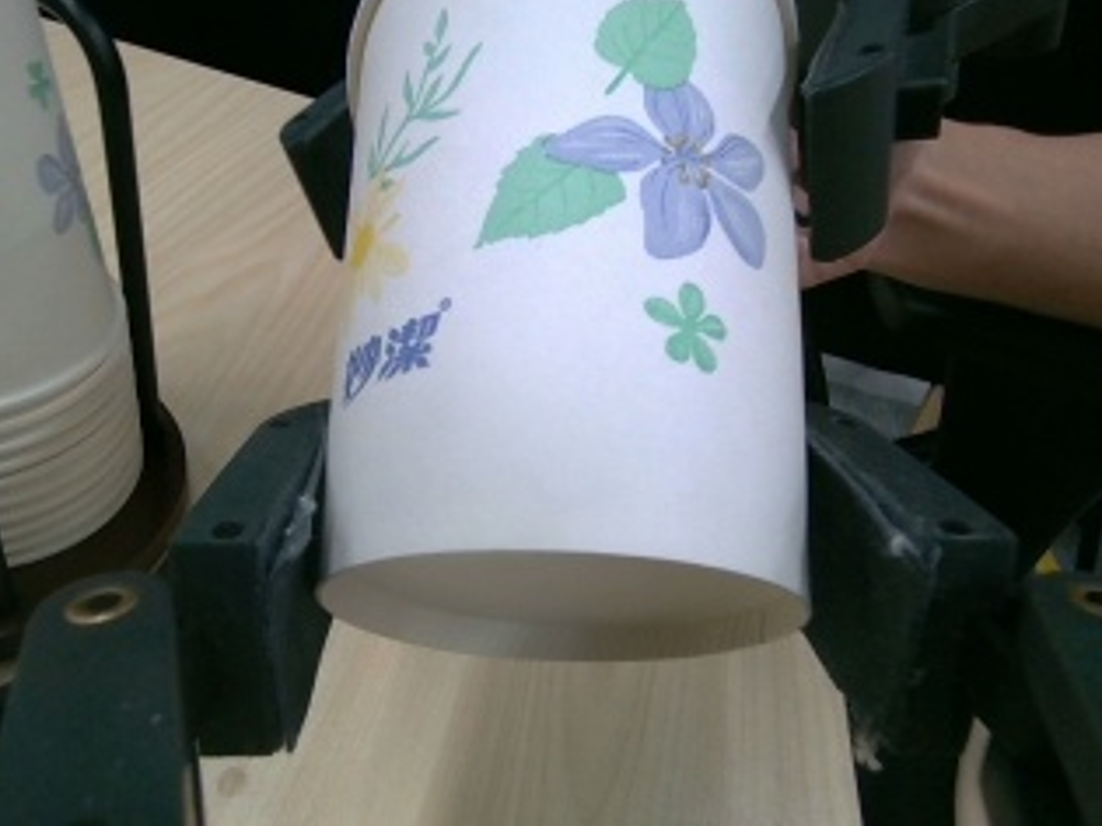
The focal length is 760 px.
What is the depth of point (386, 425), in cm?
7.6
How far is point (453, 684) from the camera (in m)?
0.20
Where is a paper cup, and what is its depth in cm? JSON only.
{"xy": [564, 316], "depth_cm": 7.1}
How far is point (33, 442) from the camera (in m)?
0.17
